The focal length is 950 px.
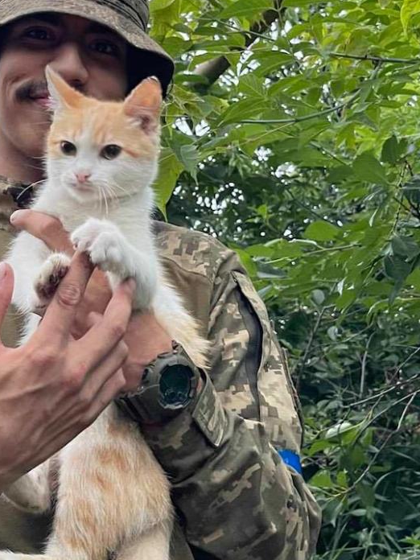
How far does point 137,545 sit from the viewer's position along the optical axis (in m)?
2.05

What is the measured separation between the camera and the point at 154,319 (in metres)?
1.92

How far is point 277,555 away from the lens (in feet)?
6.35

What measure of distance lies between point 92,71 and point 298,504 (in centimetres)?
120

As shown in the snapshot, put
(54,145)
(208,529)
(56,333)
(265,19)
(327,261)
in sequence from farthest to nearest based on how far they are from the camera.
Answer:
(265,19) > (327,261) > (54,145) > (208,529) > (56,333)

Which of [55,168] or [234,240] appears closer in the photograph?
[55,168]

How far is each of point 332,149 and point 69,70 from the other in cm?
128

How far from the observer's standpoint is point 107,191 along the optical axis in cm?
241

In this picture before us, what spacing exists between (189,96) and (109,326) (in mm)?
1604

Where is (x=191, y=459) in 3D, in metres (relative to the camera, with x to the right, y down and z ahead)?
(-0.04, 0.33, 1.85)

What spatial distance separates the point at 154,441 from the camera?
1857mm

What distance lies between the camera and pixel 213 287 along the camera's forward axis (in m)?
2.35

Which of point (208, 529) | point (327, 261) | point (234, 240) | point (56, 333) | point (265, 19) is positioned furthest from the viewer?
point (234, 240)

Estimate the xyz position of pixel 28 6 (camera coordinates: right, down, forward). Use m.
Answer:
(-0.43, -0.65, 2.17)

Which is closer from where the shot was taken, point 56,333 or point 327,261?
point 56,333

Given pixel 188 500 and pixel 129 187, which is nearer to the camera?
pixel 188 500

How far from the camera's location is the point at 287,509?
1.96m

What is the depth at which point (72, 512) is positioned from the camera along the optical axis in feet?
6.64

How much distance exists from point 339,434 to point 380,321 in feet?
2.27

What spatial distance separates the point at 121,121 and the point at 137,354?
29.9 inches

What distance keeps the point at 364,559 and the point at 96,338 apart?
9.45ft

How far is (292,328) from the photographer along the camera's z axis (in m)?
4.77

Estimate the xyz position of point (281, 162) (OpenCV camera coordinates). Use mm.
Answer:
(238, -399, 3230)
